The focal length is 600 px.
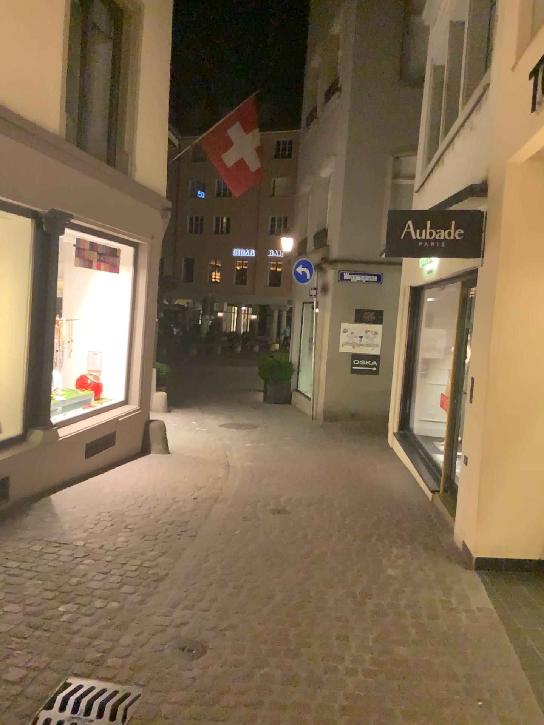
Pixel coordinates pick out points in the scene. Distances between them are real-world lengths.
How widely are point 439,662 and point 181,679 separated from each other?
1.27 meters

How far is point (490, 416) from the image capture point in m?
4.28

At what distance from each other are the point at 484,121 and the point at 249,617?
11.8 feet

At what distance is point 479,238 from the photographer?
15.0ft

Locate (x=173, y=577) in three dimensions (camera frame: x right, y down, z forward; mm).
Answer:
(-626, 1425, 3848)

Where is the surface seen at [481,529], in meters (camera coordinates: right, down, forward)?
(1.52, 1.26, 4.34)

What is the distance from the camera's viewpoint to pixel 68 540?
169 inches

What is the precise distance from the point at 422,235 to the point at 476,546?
239cm

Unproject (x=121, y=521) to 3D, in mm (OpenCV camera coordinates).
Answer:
(-1195, 1336, 4836)

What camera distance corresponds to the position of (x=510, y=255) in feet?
13.5

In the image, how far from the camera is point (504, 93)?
3932mm

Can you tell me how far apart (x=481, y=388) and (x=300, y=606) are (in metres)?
1.97

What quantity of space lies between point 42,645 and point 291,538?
220 centimetres

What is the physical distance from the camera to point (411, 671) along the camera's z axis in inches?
114

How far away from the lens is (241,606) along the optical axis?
350cm

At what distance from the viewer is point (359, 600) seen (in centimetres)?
367

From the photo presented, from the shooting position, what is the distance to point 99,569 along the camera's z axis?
153 inches
